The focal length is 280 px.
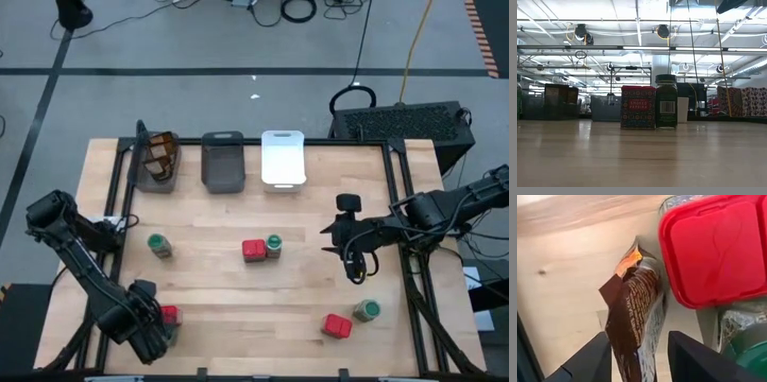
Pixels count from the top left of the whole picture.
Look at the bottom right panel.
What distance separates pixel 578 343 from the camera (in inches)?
9.48

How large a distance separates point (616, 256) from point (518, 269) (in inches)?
3.26

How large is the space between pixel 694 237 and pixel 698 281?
0.064ft

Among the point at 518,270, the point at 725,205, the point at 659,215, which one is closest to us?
the point at 725,205

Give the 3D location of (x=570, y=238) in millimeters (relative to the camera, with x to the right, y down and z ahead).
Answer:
(-54, -38, 205)

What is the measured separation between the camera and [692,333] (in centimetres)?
22.8

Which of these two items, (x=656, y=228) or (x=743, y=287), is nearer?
(x=743, y=287)

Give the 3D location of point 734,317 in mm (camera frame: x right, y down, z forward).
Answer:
(40, 13, 126)

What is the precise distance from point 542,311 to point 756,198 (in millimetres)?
184

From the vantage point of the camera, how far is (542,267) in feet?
0.705

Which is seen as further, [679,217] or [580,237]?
[580,237]

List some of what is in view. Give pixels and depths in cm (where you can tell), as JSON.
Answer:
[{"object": "red tin", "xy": [745, 234], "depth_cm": 11.5}, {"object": "flat brown packet", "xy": [633, 324]}]

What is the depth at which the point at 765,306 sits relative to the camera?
12.7cm

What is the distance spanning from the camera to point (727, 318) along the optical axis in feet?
0.420

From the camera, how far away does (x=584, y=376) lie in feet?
0.215

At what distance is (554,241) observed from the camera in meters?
0.206

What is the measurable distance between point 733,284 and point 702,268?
1.5 centimetres

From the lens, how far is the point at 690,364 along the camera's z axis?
0.270 feet
